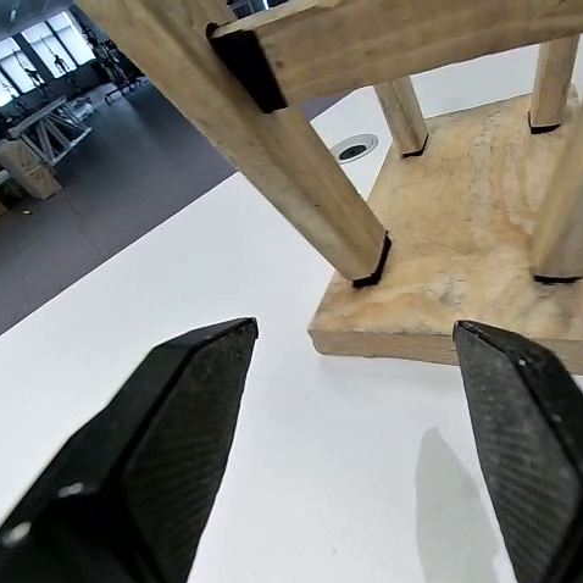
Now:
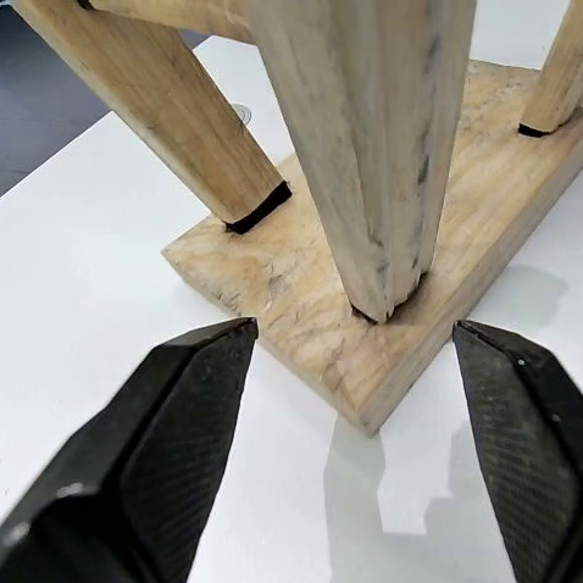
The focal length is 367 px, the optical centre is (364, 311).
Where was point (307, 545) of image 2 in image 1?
[313, 419]
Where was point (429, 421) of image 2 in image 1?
[419, 364]
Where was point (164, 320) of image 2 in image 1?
[280, 271]
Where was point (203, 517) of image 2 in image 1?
on the gripper
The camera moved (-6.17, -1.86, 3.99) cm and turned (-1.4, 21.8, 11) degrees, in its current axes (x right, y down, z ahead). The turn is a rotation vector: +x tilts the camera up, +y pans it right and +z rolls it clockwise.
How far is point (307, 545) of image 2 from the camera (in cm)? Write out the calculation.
Match in image 1: (313, 419)
Lens distortion: small
Without the rotation = (313, 419) rotated by (1.4, -21.8, -11) degrees = (182, 445)
Parallax in x = 182 - 307 = -125 px
Pixels from centre = 182 - 364 = -182 px
Depth = (focal length * move right - pixels from centre * move ahead) / parallax = (367 * (-6.17) - (-182) * 3.99) / (-125) = (-2264.39 - (-726.18)) / (-125) = -1538.21 / (-125) = 12.3 cm
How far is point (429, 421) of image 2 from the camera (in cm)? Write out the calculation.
Match in image 1: (419, 364)
Lens distortion: small
Without the rotation = (419, 364) rotated by (1.4, -21.8, -11) degrees = (287, 357)
Parallax in x = 287 - 429 = -142 px
Pixels from centre = 287 - 364 = -77 px
Depth = (focal length * move right - pixels from centre * move ahead) / parallax = (367 * (-6.17) - (-77) * 3.99) / (-142) = (-2264.39 - (-307.23)) / (-142) = -1957.16 / (-142) = 13.8 cm
